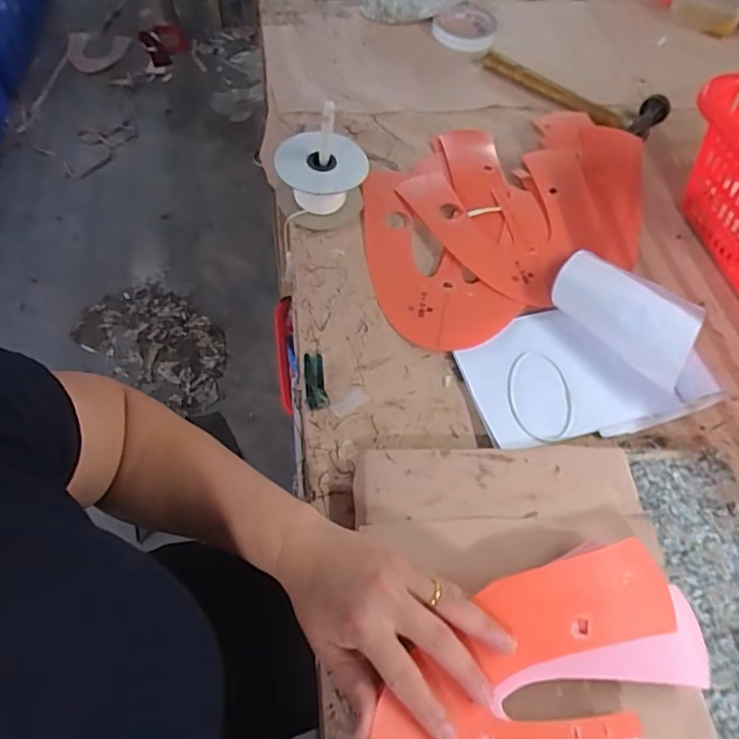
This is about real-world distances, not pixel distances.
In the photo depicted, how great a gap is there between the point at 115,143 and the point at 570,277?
1419 millimetres

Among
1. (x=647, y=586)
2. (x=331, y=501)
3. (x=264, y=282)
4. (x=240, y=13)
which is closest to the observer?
(x=647, y=586)

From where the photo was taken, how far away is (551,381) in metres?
0.502

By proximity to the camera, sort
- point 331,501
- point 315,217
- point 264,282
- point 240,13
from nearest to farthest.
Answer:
1. point 331,501
2. point 315,217
3. point 264,282
4. point 240,13

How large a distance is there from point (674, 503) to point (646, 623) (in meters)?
0.108

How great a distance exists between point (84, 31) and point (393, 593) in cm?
196.1

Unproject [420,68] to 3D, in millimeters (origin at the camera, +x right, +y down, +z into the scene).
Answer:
(65, -381, 717)

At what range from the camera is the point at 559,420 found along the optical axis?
483 mm

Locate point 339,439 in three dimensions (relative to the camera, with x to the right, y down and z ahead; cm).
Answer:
(-2.5, 5.8, 46.9)

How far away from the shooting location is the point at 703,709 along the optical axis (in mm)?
366

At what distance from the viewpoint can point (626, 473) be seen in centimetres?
44.8

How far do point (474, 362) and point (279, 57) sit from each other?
46.1 centimetres

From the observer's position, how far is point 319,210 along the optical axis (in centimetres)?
58.3

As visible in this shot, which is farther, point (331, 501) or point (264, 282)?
point (264, 282)

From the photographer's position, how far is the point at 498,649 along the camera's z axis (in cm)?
34.3

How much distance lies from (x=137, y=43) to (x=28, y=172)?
1.802 feet

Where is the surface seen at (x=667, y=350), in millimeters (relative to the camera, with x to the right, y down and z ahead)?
(250, -16, 475)

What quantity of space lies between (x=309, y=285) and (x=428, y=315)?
11.8cm

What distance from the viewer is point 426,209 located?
1.962 feet

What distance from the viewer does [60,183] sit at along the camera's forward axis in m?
1.461

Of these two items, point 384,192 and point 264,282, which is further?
point 264,282

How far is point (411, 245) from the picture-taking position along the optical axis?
57.4 cm

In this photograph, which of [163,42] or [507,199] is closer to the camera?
[507,199]
